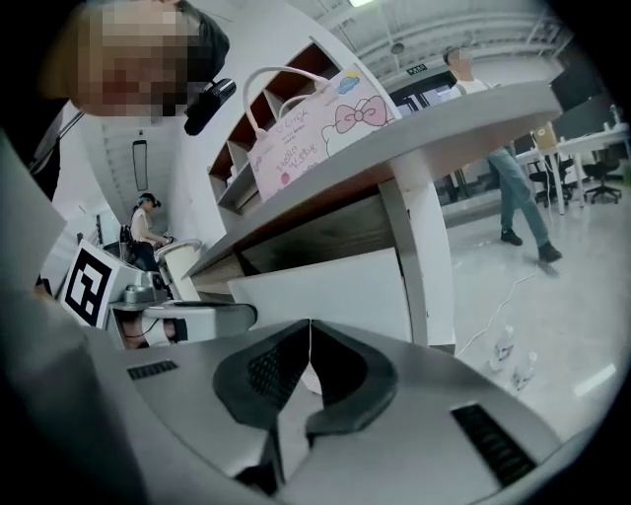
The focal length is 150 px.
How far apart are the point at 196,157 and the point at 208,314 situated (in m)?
1.775

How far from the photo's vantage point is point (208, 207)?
1.180 metres

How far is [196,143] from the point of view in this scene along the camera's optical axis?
1059 mm

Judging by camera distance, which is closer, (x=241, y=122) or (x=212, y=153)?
(x=241, y=122)

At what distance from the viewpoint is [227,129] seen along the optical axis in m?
0.754

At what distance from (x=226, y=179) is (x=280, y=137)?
29.62 inches

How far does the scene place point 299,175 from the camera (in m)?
0.296

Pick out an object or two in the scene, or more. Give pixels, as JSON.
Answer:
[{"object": "white desk leg", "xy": [419, 257]}]

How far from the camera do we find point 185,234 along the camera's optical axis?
1.908 m

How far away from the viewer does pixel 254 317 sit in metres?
0.145

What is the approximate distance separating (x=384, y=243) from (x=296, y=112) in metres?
0.342

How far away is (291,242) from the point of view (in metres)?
0.149

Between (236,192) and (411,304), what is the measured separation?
0.891 metres

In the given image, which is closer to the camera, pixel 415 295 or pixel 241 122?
pixel 415 295

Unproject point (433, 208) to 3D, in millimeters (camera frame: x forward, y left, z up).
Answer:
(339, -328, 114)

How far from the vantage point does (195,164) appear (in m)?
1.154

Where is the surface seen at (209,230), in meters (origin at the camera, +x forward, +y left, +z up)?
(1.291, 1.040, 0.196)

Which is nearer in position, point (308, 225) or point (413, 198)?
point (308, 225)
